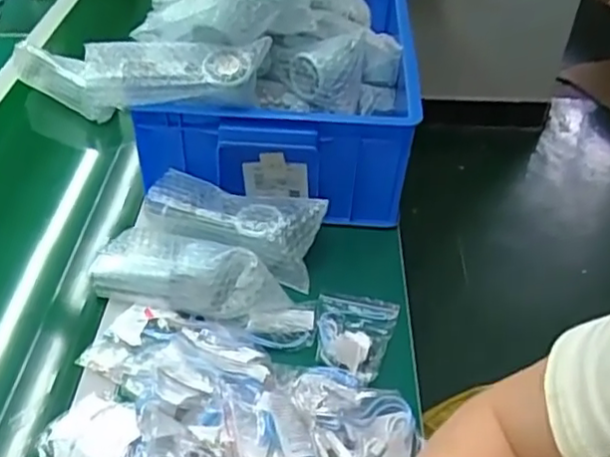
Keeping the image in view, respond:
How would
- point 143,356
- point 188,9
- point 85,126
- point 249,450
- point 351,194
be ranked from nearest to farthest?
point 249,450 → point 143,356 → point 188,9 → point 351,194 → point 85,126

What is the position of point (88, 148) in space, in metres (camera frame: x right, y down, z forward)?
(-0.362, -0.133, 1.063)

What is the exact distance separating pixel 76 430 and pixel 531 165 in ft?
6.212

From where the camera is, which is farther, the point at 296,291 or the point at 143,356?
the point at 296,291

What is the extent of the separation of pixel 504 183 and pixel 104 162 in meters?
1.414

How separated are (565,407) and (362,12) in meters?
0.688

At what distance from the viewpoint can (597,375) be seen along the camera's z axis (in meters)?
0.301

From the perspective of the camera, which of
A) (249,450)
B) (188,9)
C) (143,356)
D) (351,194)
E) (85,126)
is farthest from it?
(85,126)

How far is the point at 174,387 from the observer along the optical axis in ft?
1.921

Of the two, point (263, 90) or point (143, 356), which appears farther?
point (263, 90)

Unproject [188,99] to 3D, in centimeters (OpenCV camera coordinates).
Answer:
(-13.1, -14.6, 72.7)

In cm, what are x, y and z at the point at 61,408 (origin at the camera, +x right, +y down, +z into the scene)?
(-23.8, 17.6, 62.1)

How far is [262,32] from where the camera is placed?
2.445 feet

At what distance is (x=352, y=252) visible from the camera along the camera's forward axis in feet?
2.838

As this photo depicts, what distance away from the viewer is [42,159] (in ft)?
3.823

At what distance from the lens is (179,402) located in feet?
1.894

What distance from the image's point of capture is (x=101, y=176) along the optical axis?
110.8cm

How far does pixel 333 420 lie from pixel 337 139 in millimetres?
312

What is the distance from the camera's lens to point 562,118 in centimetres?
227.8

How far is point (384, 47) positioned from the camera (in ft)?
2.773

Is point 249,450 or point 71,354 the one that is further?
point 71,354

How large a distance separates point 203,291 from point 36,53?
58.6 centimetres

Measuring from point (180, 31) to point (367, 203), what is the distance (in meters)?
0.305
